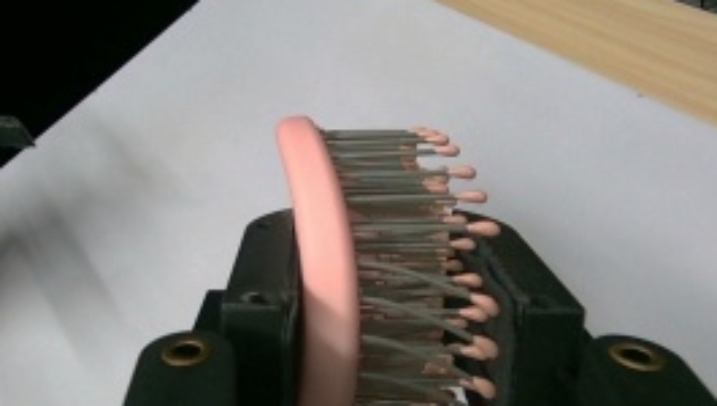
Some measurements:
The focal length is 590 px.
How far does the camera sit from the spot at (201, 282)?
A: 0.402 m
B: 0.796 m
A
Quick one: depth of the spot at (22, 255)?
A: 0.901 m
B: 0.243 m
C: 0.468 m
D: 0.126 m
C
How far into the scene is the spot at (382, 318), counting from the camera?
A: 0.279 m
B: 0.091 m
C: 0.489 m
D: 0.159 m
B
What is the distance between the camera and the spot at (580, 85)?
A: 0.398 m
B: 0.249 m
A
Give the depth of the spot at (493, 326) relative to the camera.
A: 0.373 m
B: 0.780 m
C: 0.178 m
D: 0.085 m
D
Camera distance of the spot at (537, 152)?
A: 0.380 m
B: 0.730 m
A
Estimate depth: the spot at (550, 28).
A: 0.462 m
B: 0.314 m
A
